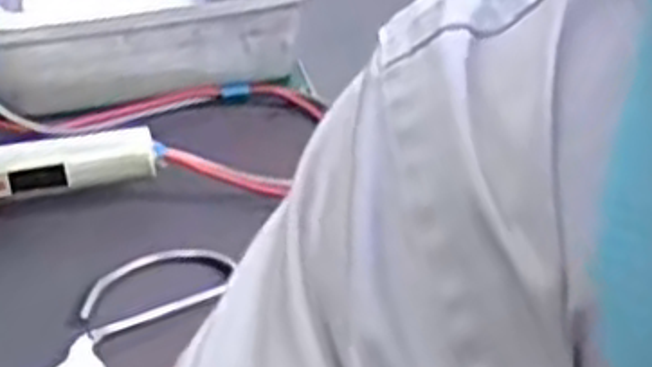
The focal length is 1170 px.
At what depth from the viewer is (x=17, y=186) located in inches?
25.08

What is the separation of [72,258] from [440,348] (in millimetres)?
435

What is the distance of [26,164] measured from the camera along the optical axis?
0.63 meters

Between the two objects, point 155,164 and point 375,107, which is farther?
point 155,164

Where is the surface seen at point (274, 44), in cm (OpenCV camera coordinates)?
(-3.3, -9.0, 76.1)

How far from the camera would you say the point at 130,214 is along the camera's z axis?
646 mm

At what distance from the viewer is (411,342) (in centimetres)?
21.5

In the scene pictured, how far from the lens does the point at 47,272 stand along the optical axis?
61.8 centimetres

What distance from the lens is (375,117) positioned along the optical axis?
0.725 ft

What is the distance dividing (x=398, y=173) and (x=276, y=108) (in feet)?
1.78

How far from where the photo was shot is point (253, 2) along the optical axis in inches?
28.99

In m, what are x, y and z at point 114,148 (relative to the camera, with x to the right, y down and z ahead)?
(-0.117, -0.020, 0.643)

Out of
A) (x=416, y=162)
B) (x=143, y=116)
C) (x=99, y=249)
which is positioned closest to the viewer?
(x=416, y=162)

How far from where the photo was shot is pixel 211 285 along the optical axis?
595 millimetres

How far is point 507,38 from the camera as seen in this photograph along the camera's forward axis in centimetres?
21.9

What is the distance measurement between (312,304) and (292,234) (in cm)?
1.5

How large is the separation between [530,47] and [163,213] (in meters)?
0.45

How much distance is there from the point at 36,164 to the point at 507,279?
0.47 meters

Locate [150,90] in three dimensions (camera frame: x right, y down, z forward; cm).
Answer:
(-11.2, -6.0, 74.6)

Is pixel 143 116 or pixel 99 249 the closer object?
pixel 99 249

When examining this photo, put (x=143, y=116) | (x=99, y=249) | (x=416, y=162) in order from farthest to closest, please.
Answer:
(x=143, y=116) → (x=99, y=249) → (x=416, y=162)
